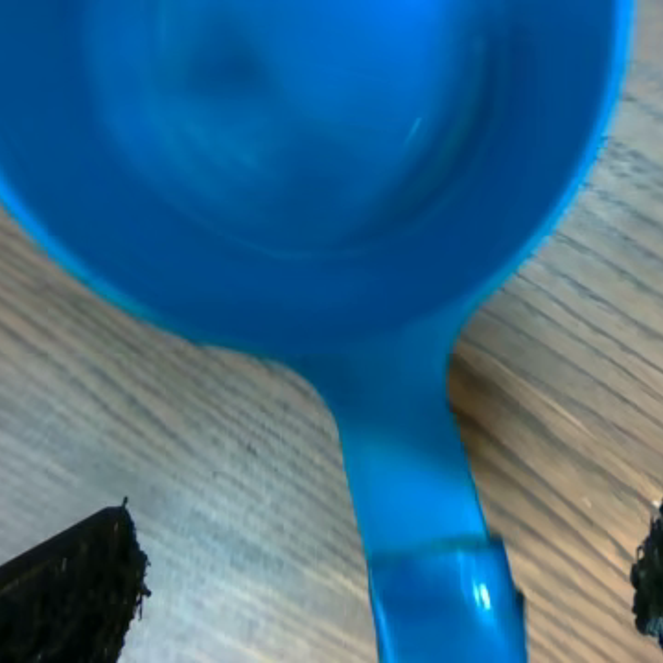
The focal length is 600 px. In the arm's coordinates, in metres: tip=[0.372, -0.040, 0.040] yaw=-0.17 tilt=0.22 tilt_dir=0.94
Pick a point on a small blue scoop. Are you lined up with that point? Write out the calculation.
Small blue scoop: at (293, 166)
Spot straight below the gripper: (379, 422)
Gap right in the picture ≈ -0.017 m
Gap up in the picture ≈ 0.058 m
Picture right, in the arm's axes = (cos(yaw), sin(yaw)) = (cos(-0.17), sin(-0.17)) = (0.986, -0.169)
Picture up, in the arm's axes = (-sin(yaw), cos(yaw)) = (0.169, 0.986)
Move = gap right × picture right + gap up × picture up = -0.017 × (0.986, -0.169) + 0.058 × (0.169, 0.986) = (-0.007, 0.060) m
New position = tip + move = (0.372, -0.040) + (-0.007, 0.060) = (0.365, 0.020) m
Distance to move = √((-0.007)² + 0.060²) = 0.060 m
Lined up (within 0.02 m)? 0.060 ≥ 0.02, so no
